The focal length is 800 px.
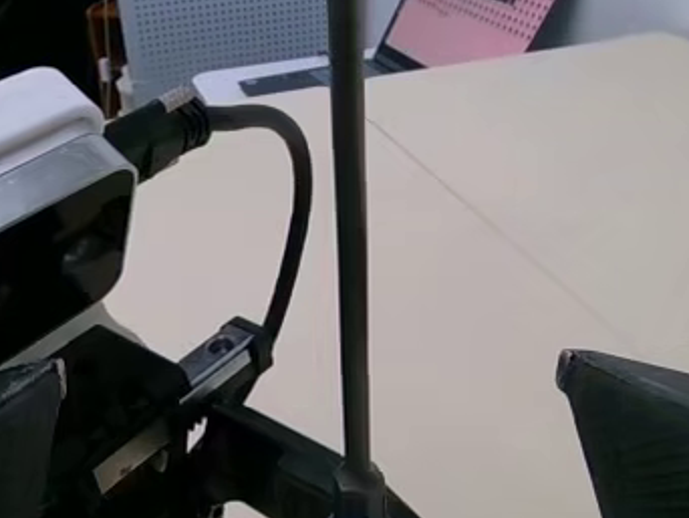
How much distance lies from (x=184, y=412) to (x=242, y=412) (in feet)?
0.043

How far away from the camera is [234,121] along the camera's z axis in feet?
0.558

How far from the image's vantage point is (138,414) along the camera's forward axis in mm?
158

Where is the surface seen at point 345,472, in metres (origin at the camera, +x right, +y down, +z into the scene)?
(0.000, 0.032, 0.117)

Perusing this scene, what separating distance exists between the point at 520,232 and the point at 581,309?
0.086m

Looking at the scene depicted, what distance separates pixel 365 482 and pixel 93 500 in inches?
2.53

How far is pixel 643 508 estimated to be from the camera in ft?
0.286

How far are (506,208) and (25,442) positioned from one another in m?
0.496

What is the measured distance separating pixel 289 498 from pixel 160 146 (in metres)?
0.074

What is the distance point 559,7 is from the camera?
986 millimetres

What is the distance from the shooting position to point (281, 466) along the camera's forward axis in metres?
0.158

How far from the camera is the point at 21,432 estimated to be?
0.268 ft

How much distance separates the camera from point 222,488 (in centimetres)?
17.3

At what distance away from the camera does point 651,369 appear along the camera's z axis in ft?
0.311

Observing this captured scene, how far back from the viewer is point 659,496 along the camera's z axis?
3.31 inches

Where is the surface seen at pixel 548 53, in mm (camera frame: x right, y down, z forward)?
(198, -201, 830)

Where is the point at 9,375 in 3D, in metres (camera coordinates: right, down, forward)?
(-0.039, 0.014, 0.088)

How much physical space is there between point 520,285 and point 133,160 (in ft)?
1.185
